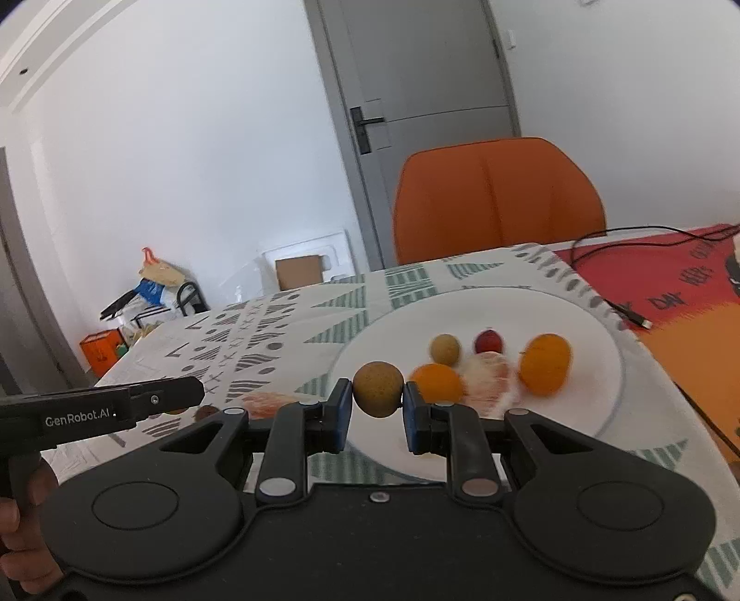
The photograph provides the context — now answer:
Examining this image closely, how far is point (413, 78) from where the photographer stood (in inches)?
52.85

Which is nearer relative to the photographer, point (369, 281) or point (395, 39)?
point (369, 281)

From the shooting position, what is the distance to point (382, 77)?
1.342 m

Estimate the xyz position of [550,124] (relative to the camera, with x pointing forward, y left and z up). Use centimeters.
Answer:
(111.9, -67.9, 72.4)

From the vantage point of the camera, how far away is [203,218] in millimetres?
1625

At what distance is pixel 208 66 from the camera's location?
49.95 inches

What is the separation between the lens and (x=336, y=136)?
1.469 meters

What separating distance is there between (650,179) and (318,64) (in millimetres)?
1428

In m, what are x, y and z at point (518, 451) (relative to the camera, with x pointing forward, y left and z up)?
(0.073, -0.033, -0.035)

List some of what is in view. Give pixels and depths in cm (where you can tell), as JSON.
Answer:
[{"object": "tan round fruit", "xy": [445, 348], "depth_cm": 26.2}, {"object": "round brownish-green fruit", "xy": [378, 389], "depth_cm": 12.4}, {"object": "red-orange mat", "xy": [694, 296]}, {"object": "small red fruit", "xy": [489, 342], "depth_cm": 25.9}]

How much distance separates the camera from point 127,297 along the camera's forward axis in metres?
1.671

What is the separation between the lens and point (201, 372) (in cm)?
35.2

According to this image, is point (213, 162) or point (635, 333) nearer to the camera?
point (635, 333)

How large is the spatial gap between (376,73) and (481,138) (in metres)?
0.585

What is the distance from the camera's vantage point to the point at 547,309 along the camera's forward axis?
259 millimetres

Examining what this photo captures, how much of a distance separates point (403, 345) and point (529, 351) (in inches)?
4.25

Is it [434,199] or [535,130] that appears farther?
[535,130]

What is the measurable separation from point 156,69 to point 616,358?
2.164 meters
